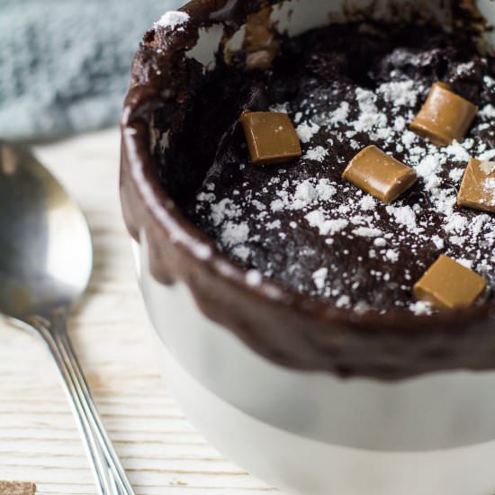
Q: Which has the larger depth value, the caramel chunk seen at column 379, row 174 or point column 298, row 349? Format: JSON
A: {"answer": "caramel chunk seen at column 379, row 174"}
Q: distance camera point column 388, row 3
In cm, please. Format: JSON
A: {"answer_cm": 24.6}
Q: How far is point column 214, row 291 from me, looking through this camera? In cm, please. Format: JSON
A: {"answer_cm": 17.8}
